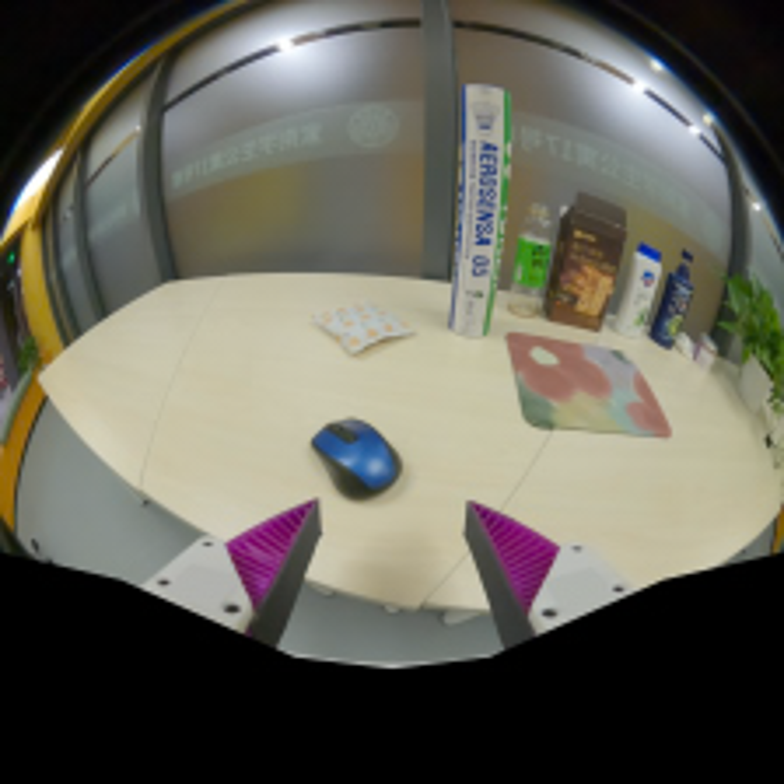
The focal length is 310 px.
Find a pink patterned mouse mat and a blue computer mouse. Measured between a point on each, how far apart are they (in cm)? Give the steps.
Pink patterned mouse mat: at (586, 383), depth ~ 36.8 cm
Blue computer mouse: at (355, 453), depth ~ 25.0 cm
Difference across the image ~ 30.9 cm
Depth difference = 36.8 - 25.0 = 11.8 cm
Total distance = sqrt(difference across the image**2 + depth difference**2) = sqrt(30.9**2 + 11.8**2) = 33.1 cm
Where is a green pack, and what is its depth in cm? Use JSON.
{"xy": [537, 260], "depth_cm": 44.0}
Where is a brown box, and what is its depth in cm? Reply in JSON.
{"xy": [589, 260], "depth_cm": 41.0}
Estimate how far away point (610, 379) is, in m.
0.38
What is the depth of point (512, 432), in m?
0.31
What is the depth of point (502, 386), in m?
0.37
